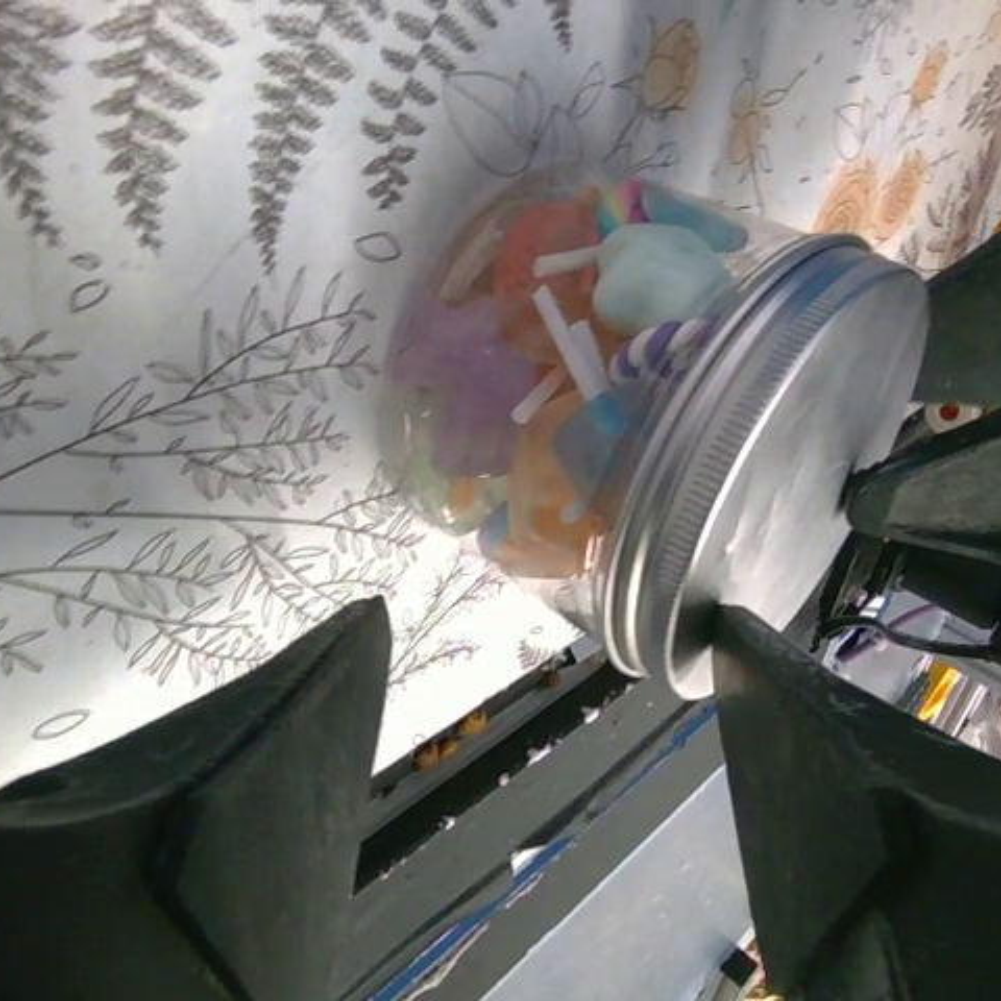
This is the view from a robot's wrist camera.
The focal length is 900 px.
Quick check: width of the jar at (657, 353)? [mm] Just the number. 86
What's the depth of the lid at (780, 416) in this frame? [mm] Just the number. 127
